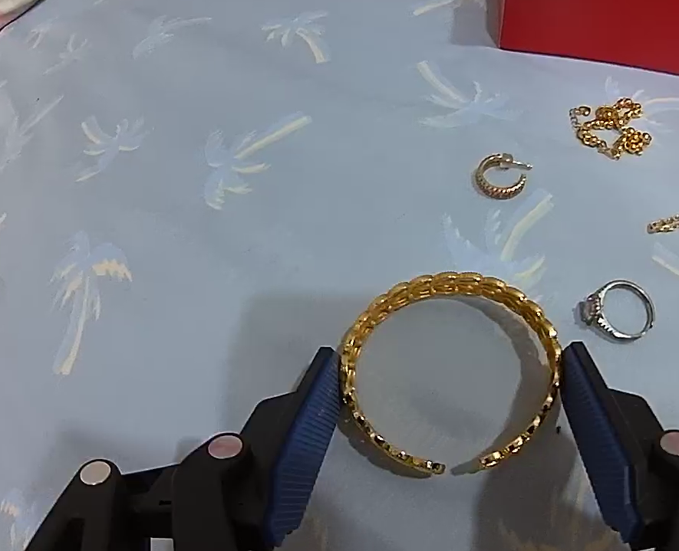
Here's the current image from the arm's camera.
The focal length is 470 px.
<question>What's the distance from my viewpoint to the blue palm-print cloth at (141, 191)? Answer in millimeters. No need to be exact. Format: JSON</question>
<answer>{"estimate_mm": 180}</answer>
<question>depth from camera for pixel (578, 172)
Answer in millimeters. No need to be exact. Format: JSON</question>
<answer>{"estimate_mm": 153}</answer>
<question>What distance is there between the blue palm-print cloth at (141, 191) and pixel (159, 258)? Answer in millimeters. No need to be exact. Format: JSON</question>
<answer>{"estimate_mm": 36}</answer>
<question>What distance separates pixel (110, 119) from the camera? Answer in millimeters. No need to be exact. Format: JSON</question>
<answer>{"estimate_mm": 209}</answer>
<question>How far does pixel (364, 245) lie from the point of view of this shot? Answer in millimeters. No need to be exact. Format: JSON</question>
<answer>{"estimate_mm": 152}</answer>
